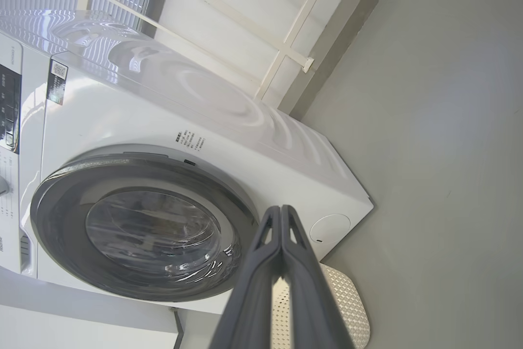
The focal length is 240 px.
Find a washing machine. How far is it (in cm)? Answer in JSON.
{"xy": [136, 163], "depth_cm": 36.9}
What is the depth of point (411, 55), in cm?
64.5
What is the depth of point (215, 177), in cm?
43.0
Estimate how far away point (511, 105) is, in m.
0.387
